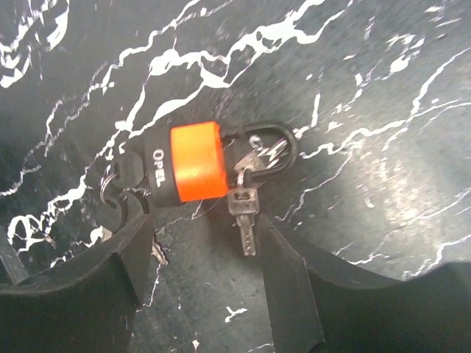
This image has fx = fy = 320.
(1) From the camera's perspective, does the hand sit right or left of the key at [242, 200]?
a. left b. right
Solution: a. left
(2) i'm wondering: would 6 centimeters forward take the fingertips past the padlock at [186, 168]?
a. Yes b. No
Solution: a. Yes
